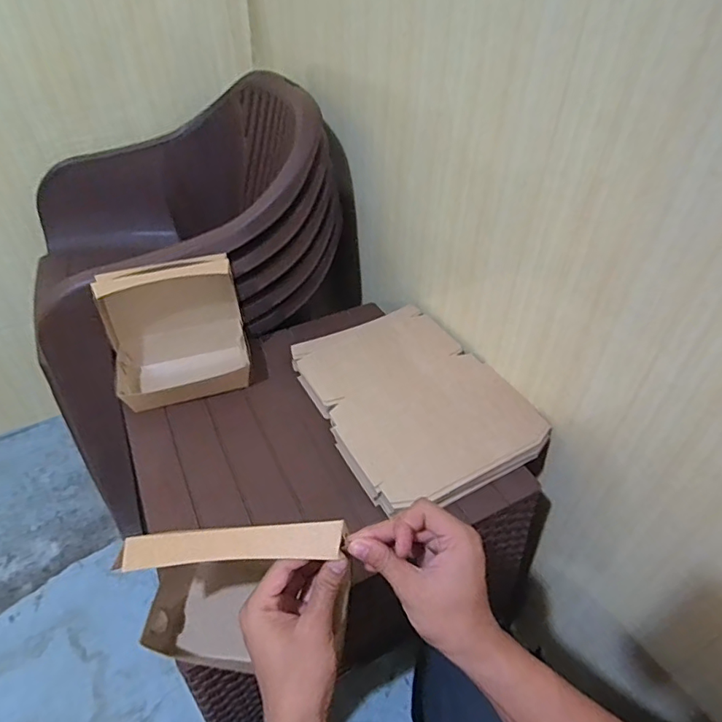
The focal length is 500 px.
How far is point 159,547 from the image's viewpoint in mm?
401

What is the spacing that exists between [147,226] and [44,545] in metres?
0.814

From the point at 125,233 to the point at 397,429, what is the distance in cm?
85.7

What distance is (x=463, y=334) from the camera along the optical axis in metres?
0.777

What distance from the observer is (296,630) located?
37.9cm

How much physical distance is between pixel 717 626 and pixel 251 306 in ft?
2.458

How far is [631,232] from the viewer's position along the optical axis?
1.571 feet

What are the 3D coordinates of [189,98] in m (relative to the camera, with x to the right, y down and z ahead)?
(-0.417, -0.638, 1.202)

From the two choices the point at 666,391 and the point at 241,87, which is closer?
the point at 666,391

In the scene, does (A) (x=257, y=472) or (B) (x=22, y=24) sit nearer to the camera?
(A) (x=257, y=472)

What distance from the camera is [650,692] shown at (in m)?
0.657

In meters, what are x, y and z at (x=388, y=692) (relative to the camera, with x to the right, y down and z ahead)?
(0.053, 0.644, 0.963)

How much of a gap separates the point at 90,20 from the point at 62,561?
1.218 meters

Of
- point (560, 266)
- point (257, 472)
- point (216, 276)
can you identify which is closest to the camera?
point (560, 266)

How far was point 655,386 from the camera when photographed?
0.503 metres

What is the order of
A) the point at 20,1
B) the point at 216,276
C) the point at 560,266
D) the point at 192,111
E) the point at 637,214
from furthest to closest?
the point at 192,111
the point at 20,1
the point at 216,276
the point at 560,266
the point at 637,214

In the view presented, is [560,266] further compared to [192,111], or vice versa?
[192,111]

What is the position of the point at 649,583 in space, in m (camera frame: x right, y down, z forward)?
(0.347, 0.268, 0.597)

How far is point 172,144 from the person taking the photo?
111.2 centimetres

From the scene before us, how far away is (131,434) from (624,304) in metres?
0.629

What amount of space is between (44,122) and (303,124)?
0.693 meters

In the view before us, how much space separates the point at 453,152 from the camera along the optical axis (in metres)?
0.671

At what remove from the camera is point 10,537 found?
1218mm
